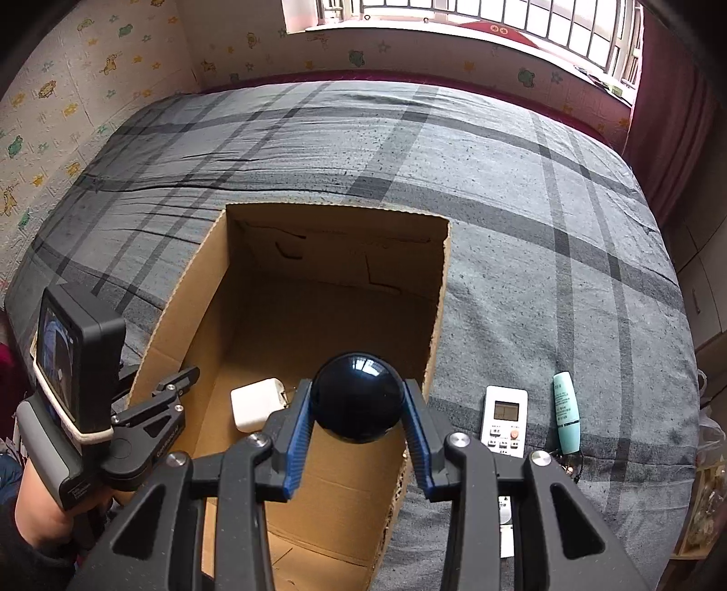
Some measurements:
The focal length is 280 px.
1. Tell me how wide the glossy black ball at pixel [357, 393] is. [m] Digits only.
0.035
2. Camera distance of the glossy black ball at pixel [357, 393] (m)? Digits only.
0.098
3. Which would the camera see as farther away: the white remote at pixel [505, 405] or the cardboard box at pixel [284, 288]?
cardboard box
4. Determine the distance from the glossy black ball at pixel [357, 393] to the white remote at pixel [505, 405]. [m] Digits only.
0.207
